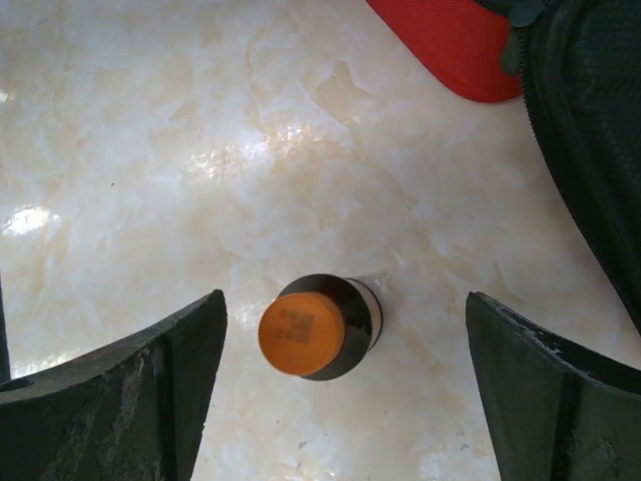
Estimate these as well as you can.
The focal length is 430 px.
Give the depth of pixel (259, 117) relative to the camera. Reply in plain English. In this image, the depth of pixel (259, 117) is roughly 10.7 in.
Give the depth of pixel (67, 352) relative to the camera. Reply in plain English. In this image, the depth of pixel (67, 352) is roughly 11.0 in.
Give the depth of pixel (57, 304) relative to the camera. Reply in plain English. In this image, the depth of pixel (57, 304) is roughly 11.2 in.
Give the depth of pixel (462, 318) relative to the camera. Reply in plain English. In this image, the depth of pixel (462, 318) is roughly 9.1 in.
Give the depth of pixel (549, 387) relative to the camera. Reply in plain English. In this image, the depth of pixel (549, 387) is roughly 3.3 in.
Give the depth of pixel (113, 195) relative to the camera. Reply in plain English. In this image, the depth of pixel (113, 195) is roughly 11.3 in.
